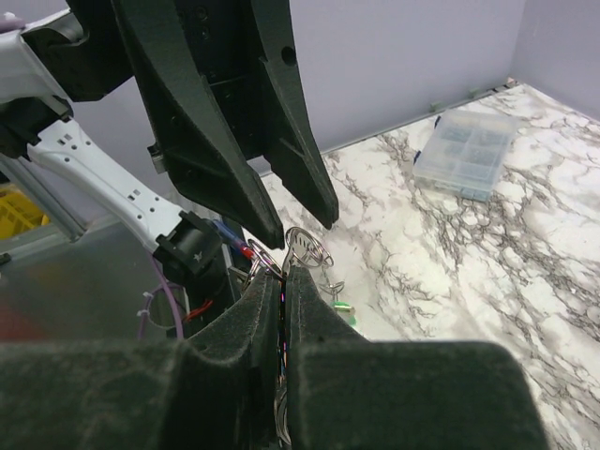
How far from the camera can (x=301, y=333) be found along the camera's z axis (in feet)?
0.26

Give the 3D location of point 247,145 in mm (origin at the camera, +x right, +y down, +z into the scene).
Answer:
(-32, -47, 209)

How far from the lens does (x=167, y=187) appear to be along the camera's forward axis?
31.25 inches

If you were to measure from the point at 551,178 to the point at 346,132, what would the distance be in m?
0.41

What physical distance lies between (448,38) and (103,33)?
73.0 cm

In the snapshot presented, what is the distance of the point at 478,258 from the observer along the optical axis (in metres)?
0.55

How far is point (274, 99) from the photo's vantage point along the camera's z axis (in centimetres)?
17.1

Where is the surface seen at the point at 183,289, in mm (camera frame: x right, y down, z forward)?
(-199, 102, 609)

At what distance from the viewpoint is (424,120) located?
80.0cm

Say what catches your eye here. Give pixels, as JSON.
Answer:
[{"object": "keyring", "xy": [309, 247]}, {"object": "clear packet", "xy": [466, 150]}, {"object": "green-headed key", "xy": [345, 309]}]

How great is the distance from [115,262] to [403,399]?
29.45 inches

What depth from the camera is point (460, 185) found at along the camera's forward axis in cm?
61.4

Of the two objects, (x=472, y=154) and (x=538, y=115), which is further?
(x=538, y=115)

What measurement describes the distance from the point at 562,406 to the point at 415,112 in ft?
2.16

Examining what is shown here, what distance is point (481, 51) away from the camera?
0.81 metres

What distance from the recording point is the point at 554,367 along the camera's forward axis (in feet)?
1.41

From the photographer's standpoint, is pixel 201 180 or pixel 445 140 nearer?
pixel 201 180
